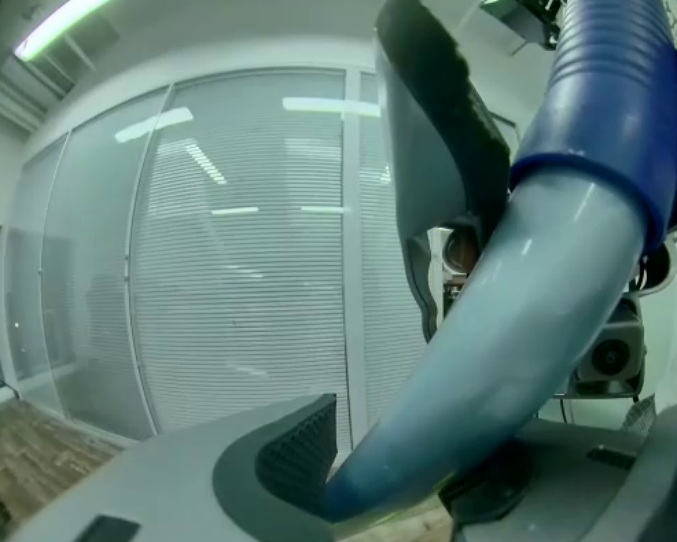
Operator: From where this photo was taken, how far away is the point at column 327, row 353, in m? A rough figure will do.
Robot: Maybe 0.98 m.
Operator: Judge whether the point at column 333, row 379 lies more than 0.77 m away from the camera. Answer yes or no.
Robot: yes
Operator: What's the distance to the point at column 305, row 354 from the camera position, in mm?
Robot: The point at column 305, row 354 sits about 971 mm away.
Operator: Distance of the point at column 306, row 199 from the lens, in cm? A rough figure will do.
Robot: The depth is 104 cm.
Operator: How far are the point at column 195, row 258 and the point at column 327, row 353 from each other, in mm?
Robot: It's about 816 mm.
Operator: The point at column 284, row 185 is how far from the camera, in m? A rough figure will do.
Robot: 1.04 m or so.
